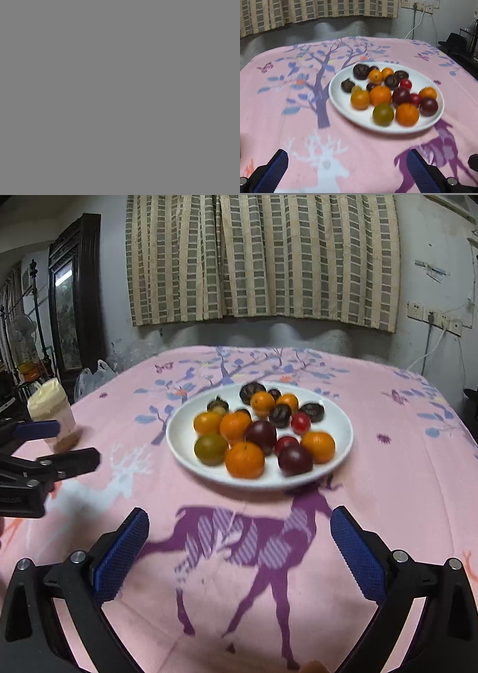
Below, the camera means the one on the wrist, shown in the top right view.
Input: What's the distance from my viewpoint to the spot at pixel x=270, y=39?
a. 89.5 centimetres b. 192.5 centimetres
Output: a. 89.5 centimetres
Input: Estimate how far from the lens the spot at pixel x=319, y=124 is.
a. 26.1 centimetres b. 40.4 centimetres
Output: a. 26.1 centimetres
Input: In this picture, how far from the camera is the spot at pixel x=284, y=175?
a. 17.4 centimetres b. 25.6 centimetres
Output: a. 17.4 centimetres
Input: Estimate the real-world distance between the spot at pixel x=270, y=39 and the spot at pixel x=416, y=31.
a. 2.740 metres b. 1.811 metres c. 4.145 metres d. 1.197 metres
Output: d. 1.197 metres
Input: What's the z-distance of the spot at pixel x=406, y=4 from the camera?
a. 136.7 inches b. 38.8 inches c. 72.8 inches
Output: b. 38.8 inches
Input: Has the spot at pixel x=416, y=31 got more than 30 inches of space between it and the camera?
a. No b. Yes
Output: b. Yes
